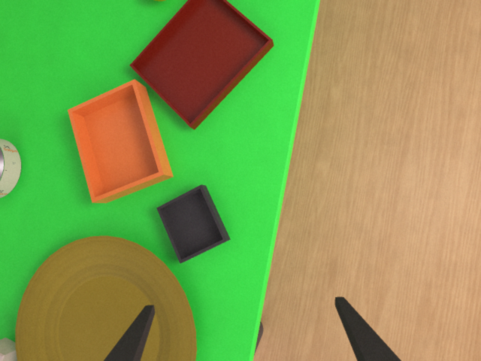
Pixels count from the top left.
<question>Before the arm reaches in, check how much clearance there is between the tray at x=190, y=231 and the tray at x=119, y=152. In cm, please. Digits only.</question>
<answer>2.9</answer>
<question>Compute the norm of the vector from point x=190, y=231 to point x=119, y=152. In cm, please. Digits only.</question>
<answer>13.9</answer>
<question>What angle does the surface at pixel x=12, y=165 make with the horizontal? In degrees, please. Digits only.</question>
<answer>90</answer>
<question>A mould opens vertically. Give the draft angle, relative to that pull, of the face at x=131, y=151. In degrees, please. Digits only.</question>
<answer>90</answer>
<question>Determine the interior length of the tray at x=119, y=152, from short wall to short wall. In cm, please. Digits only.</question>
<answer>11.5</answer>
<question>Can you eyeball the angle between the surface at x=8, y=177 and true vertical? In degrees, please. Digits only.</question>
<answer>0</answer>
